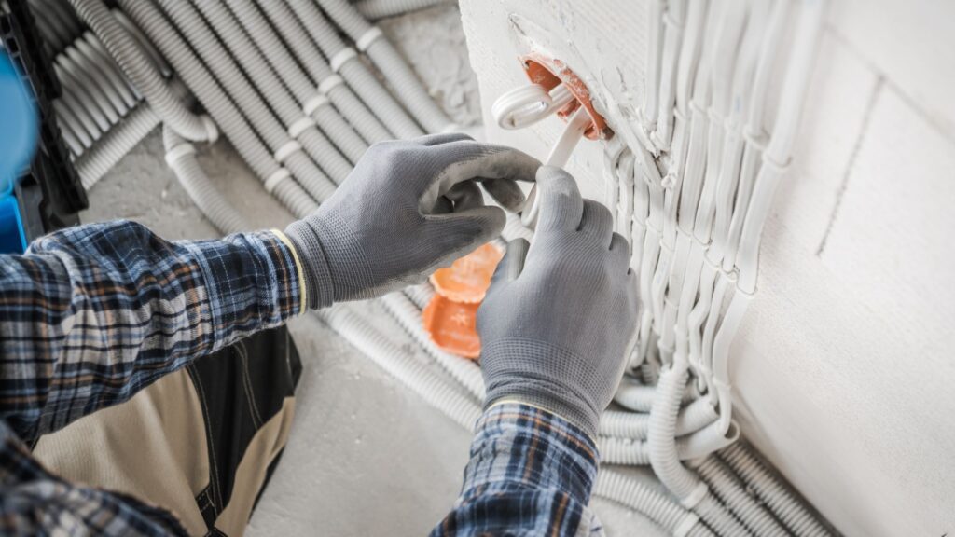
**Question:** Find the distance between the cable loop at <529, 105> and the camera. Give it in metres. Return JSON.
**Answer:** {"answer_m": 1.124}

**Question:** Determine whether the surface at <474, 268> is positioned farther from the camera than the surface at <738, 400>. Return JSON.
**Answer:** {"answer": true}

**Question:** Please tell me the depth of the white electrical cable at <558, 158> as seen from the camera. Give it in metres. Return JSON.
**Answer:** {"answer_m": 1.136}

**Question:** Measured from the camera, is the surface at <205, 75> farther than the gray work glove at <560, 309>? Return JSON.
**Answer:** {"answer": true}

**Question:** In this picture, how far from the camera is the surface at <311, 245>? Give it in metres. Return JSON.
**Answer:** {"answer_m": 1.143}

**Question:** Distance, the surface at <311, 245> to the cable loop at <529, 105>? Give it in metres. Return JSON.
**Answer:** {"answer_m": 0.236}

